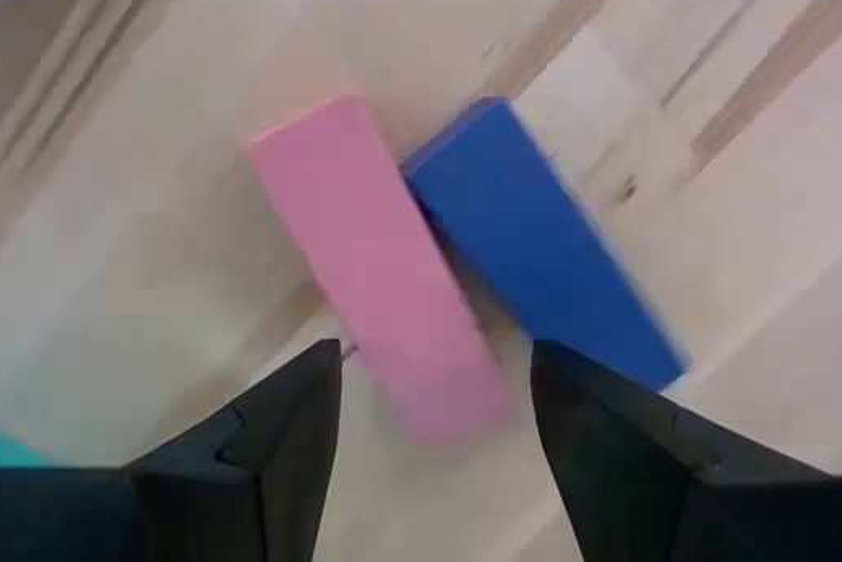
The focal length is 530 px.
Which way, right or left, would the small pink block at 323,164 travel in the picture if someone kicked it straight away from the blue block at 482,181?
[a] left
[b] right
a
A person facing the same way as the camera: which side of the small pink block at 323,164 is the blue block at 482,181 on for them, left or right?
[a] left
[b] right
b
